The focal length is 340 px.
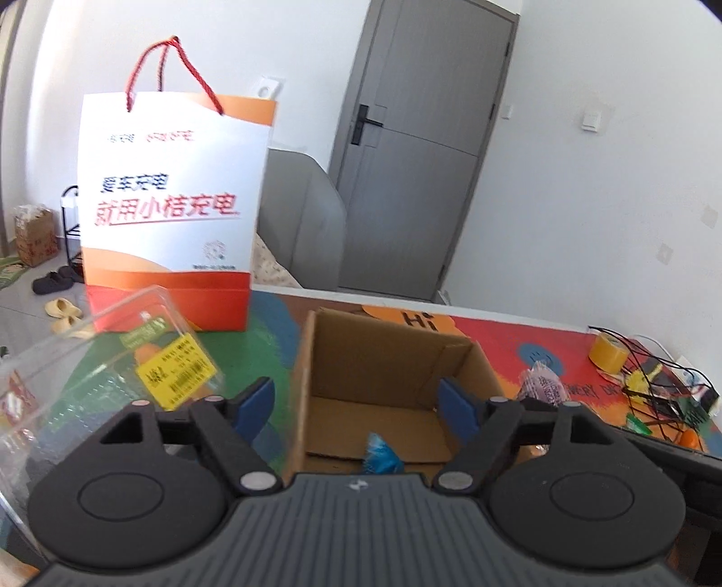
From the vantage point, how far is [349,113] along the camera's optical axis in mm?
1596

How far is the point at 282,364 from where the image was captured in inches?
14.28

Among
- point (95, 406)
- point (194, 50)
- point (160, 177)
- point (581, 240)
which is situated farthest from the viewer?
point (194, 50)

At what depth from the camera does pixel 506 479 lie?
2.24 inches

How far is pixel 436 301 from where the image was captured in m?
2.188

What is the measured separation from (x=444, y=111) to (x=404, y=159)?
0.375m

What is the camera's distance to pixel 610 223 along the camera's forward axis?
0.891m

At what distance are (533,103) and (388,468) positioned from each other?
1787 mm

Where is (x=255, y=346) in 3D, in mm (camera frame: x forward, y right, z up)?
(378, -118, -50)

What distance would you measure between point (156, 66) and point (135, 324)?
1912 millimetres

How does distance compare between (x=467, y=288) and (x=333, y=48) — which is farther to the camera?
(x=467, y=288)

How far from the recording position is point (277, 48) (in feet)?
4.422

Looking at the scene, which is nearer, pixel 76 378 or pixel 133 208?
pixel 76 378

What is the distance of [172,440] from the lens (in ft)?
0.275

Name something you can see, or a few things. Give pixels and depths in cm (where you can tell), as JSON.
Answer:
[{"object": "open cardboard box", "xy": [303, 361], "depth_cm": 22.5}, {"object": "clear plastic container", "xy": [136, 361]}, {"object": "blue wrapped snack", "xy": [379, 454], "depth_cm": 23.9}, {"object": "purple packet", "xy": [542, 384]}]

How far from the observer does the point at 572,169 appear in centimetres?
107.6

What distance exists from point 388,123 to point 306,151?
475mm

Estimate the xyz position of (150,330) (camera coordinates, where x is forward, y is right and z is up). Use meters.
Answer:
(0.223, -0.158, -0.021)
